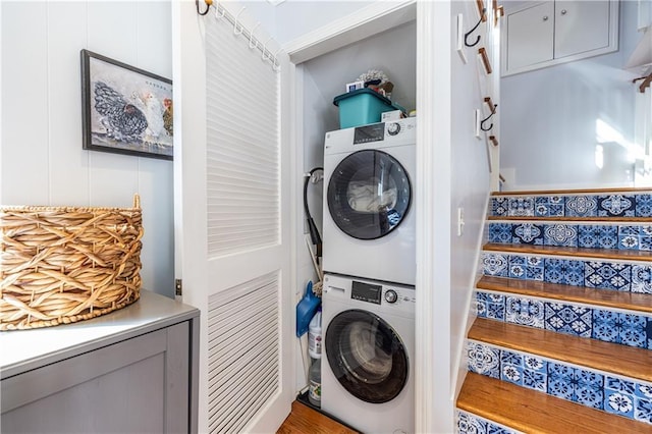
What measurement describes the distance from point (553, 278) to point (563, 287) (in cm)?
10

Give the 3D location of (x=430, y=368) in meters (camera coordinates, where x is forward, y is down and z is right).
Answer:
(1.11, 0.61, 0.42)

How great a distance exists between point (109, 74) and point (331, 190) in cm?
107

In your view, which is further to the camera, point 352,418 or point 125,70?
point 352,418

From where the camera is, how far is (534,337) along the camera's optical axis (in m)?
1.23

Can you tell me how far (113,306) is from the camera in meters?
0.64

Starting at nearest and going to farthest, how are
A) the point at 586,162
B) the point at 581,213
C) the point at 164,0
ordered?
the point at 164,0, the point at 581,213, the point at 586,162

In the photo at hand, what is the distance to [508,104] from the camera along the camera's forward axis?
313 cm

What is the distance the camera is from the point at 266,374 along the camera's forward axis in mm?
1389

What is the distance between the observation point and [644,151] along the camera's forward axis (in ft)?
8.02

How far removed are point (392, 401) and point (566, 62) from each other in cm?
358

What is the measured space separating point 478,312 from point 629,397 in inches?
23.1

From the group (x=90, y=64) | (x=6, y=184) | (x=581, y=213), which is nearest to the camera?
(x=6, y=184)

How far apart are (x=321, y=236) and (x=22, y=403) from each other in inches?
60.1

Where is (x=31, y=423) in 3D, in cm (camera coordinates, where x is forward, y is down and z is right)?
(43, 33, -47)

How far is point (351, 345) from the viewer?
5.13 feet

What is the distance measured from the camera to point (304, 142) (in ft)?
5.84

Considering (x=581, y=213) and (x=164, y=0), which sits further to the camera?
(x=581, y=213)

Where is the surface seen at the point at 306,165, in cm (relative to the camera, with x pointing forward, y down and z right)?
(182, -34, -13)

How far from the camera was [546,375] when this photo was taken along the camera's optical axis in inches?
44.1

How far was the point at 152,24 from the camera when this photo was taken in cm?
101

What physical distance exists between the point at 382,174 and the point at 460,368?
96 cm
